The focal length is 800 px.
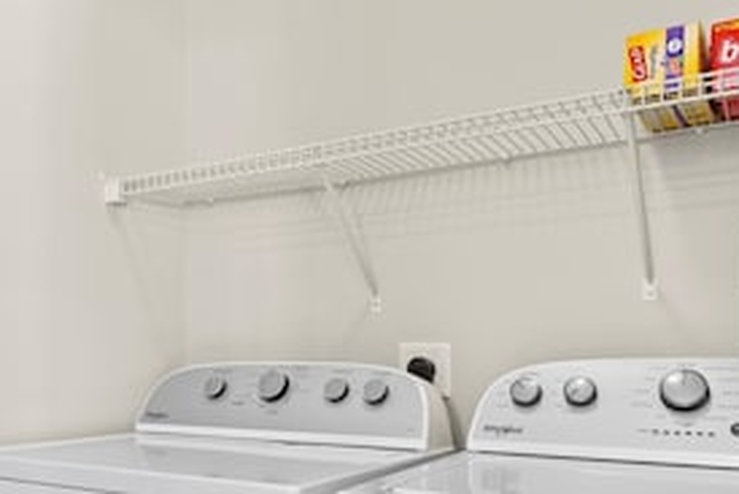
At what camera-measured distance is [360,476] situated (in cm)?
113

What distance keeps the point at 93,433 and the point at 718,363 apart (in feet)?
4.07

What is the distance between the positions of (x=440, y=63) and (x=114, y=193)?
31.2 inches

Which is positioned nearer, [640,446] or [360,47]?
[640,446]

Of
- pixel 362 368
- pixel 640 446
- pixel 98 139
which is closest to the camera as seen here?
pixel 640 446

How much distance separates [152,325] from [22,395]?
45cm

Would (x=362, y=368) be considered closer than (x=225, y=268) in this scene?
Yes

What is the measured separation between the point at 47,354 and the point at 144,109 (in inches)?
27.7

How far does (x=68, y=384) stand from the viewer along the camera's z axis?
1.67m

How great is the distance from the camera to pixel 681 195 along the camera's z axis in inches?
63.8

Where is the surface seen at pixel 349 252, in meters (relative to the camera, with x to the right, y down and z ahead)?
(-0.06, 0.02, 1.92)

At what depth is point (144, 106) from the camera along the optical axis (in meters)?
2.02

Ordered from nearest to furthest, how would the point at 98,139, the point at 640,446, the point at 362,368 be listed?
the point at 640,446
the point at 362,368
the point at 98,139

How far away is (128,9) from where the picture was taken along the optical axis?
6.59ft

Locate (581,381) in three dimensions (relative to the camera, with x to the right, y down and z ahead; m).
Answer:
(0.35, 0.24, 1.44)

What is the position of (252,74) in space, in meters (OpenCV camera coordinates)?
(-0.31, -0.43, 2.10)

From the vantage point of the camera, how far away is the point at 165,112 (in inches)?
82.6

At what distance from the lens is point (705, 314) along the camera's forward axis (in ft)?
5.13

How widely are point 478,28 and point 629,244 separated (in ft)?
1.87

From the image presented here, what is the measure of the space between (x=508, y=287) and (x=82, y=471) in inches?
38.4

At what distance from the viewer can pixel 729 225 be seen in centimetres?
157

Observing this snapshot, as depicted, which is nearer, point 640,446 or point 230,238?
point 640,446

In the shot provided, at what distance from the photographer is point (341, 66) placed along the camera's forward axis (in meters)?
1.99
